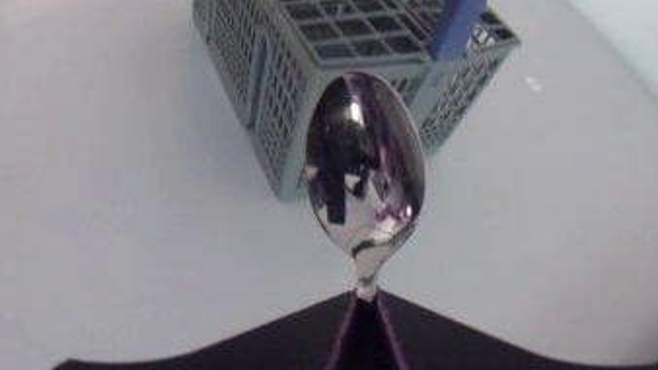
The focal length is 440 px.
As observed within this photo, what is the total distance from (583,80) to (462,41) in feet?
1.207

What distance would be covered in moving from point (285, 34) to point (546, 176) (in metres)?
0.276

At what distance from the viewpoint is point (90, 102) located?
0.294 meters

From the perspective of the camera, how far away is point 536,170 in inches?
14.28

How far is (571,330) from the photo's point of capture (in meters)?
0.281

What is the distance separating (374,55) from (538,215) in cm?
21.4

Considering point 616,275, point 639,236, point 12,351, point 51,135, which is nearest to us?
point 12,351

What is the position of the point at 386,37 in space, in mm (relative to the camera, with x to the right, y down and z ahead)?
(28, -73, 211)

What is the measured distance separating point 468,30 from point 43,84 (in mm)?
309

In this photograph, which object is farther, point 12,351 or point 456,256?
point 456,256

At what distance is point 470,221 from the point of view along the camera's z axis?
31.5 cm

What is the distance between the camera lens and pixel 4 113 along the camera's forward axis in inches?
10.61

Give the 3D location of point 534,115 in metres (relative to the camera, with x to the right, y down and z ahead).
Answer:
(0.205, -0.070, 0.407)

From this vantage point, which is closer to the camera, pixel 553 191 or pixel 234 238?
pixel 234 238

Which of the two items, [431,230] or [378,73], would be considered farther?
[431,230]

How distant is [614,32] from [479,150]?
0.433 meters

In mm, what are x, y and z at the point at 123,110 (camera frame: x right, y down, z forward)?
(-151, -54, 297)

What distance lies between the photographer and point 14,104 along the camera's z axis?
0.276m

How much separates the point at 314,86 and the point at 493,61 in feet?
0.414

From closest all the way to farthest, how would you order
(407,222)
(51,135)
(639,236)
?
(407,222), (51,135), (639,236)

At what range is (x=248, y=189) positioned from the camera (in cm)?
28.6

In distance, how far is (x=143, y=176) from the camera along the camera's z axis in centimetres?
27.3

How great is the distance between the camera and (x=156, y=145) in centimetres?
28.8
